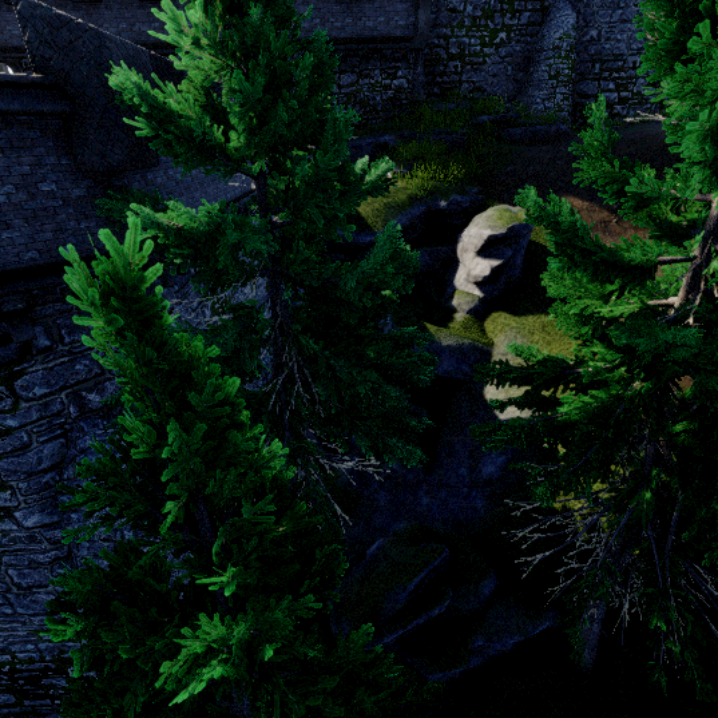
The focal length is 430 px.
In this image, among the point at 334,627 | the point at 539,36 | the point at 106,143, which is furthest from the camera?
the point at 539,36

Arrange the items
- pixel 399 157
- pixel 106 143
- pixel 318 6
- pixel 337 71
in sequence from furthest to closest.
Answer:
pixel 337 71
pixel 318 6
pixel 399 157
pixel 106 143

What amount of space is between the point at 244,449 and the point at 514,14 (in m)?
28.6

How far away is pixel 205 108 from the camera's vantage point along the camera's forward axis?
21.7 ft

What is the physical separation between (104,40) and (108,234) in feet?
17.6

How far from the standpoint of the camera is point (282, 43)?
4851mm

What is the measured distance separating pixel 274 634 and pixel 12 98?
7573mm

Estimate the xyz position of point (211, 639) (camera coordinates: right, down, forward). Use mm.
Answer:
(-1000, 1906, 2905)

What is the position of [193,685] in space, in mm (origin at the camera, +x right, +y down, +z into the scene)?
(-1015, 1995, 2618)

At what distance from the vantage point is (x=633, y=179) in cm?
513

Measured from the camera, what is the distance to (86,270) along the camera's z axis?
2778mm

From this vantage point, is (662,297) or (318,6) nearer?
(662,297)

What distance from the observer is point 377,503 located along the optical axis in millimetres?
11977

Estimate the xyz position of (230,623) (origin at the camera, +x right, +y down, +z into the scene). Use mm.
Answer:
(-873, 1798, 2908)

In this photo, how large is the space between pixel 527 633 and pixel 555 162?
17578 millimetres

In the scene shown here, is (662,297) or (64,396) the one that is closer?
(662,297)

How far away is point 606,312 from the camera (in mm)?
6653

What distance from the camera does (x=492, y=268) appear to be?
12.8m

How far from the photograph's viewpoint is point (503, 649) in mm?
8229

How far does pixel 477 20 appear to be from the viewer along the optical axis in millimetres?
22656

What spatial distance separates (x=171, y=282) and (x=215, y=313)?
3.78 m

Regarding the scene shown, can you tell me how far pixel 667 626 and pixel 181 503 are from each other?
5592 mm
